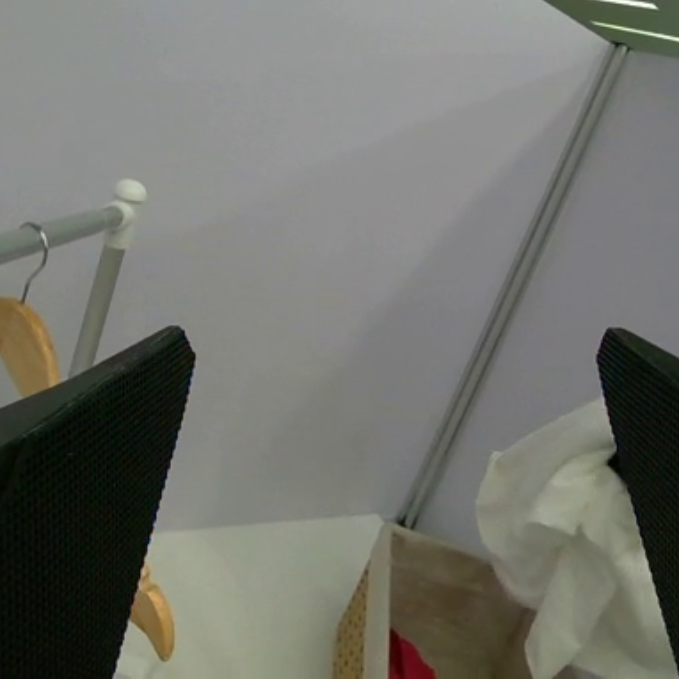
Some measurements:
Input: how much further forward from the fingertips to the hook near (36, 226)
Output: 26.2 centimetres.
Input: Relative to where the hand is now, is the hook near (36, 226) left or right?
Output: Left.
